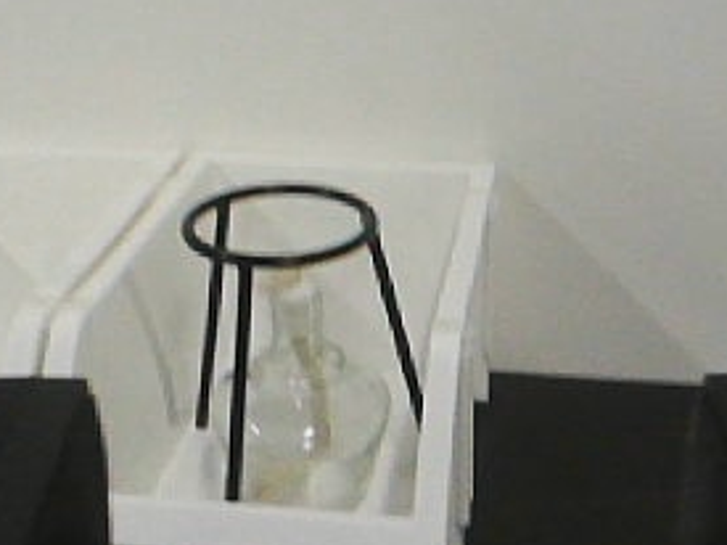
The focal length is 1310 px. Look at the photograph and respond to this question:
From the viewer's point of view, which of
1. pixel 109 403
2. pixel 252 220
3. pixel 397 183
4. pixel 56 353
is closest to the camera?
pixel 56 353

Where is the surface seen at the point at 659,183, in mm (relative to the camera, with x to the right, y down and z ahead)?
(148, -44, 649)

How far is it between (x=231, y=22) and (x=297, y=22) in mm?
34

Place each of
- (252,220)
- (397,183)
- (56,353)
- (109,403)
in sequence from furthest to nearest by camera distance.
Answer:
(397,183) > (252,220) > (109,403) > (56,353)

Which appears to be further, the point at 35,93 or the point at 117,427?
the point at 35,93

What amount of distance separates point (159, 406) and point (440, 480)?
18.2 cm

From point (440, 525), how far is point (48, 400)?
376 millimetres

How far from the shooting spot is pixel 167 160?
0.675 meters

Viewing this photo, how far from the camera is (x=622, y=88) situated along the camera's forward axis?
0.631 metres

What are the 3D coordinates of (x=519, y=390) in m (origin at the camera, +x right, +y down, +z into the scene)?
(0.082, 0.061, 0.690)

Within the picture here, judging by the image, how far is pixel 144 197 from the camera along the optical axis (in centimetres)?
62.6

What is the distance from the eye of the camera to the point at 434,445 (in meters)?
0.479

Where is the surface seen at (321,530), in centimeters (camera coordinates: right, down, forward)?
(-1.5, 9.0, 47.5)

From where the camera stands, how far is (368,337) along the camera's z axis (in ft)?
1.943

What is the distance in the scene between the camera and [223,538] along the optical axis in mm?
480

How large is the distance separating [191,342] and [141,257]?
7.3cm

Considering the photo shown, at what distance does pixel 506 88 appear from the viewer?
0.641 m

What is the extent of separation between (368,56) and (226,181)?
9.8 centimetres

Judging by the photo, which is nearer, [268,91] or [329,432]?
[329,432]

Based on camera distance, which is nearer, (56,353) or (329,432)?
(56,353)

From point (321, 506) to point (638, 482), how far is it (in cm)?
14.8

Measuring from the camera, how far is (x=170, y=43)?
25.95 inches

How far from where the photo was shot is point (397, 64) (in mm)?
645
